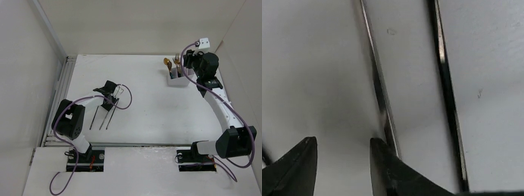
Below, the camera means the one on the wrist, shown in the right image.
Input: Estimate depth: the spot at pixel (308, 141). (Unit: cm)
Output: Approximately 13.3 centimetres.
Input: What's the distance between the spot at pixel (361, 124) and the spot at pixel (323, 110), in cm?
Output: Approximately 2.0 centimetres.
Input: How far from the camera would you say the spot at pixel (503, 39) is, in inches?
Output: Approximately 4.6 inches.
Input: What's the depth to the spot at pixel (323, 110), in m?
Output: Approximately 0.143 metres.
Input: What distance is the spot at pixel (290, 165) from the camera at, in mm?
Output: Approximately 100 millimetres.
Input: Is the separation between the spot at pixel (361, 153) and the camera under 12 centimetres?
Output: No.
